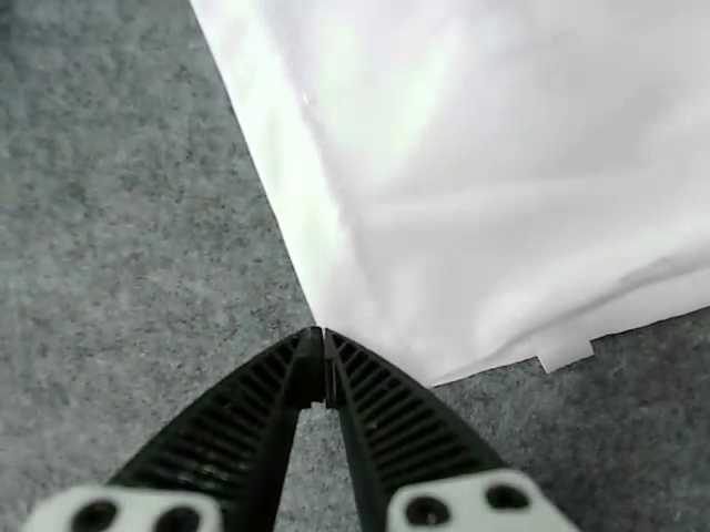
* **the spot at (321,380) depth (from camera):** 12.0 cm
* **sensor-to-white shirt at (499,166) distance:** 14.0 cm
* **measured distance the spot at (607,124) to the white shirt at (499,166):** 3.0 cm
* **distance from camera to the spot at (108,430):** 16.0 cm
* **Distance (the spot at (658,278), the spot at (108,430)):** 17.2 cm
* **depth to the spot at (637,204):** 14.1 cm
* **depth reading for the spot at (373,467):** 8.4 cm
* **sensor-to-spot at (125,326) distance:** 15.3 cm
